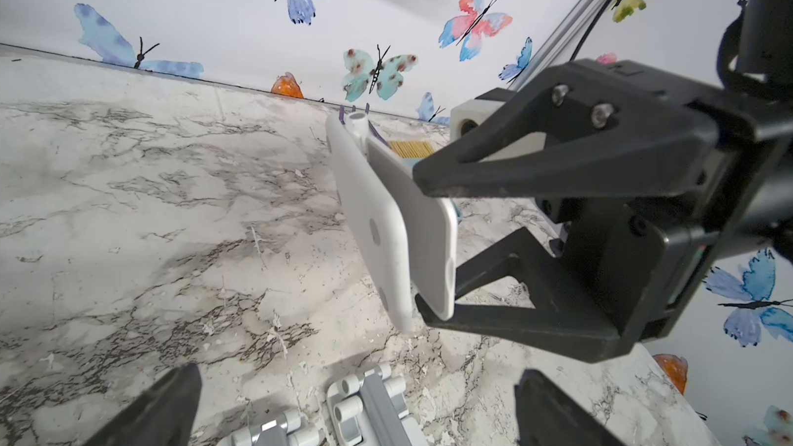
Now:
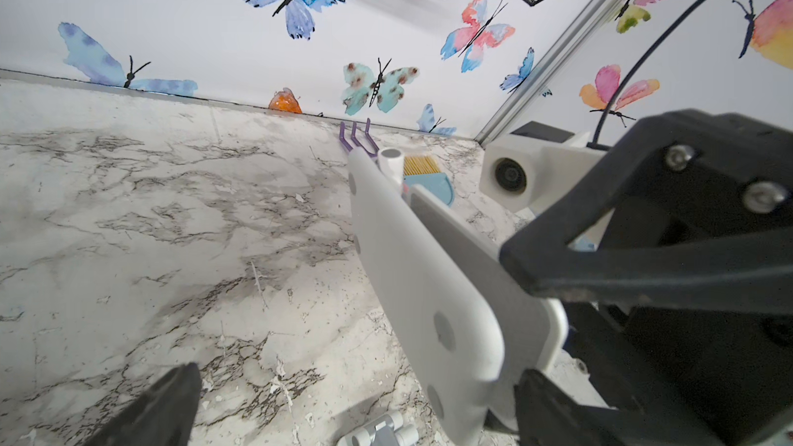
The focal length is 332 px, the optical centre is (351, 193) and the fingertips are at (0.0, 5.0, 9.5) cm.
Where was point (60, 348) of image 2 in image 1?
[75, 288]
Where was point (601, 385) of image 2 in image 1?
[534, 298]
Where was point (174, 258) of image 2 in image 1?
[180, 218]
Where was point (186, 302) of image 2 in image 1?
[190, 258]
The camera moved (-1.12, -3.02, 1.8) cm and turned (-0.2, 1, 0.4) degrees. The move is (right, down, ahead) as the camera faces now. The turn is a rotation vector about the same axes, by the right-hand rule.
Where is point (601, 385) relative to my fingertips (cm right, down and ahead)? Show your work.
Match in image 1: (534, 298)
Lens distortion: small
With the camera's turn undone = (534, 298) rotated by (0.2, -1, -0.4) degrees = (527, 295)
Shift in y = 295 - 385 = -90 px
Pixels from centre = 295 - 193 = 102 px
Depth = (focal length × move down - pixels from centre × move ahead) / shift = (332 × (-3.02) - 102 × 1.8) / (-90) = (-1002.64 - 183.6) / (-90) = -1186.24 / (-90) = 13.2 cm
Right of the camera ≈ 10.0 cm
Down from the camera ≈ 7.2 cm
Offset = (right, down, depth) - fingertips = (10.0, 7.2, 13.2) - (0.0, 5.0, 9.5) = (10.0, 2.2, 3.7) cm
Between the fingers? no
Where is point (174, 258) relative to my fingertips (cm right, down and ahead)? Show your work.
Match in image 1: (180, 218)
Lens distortion: small, but non-square pixels can throw off triangulation
Estimated depth ≈ 28.5 cm
Right of the camera ≈ -15.2 cm
Down from the camera ≈ 5.2 cm
Offset = (right, down, depth) - fingertips = (-15.2, 5.2, 28.5) - (0.0, 5.0, 9.5) = (-15.2, 0.2, 19.0) cm
Between the fingers? no
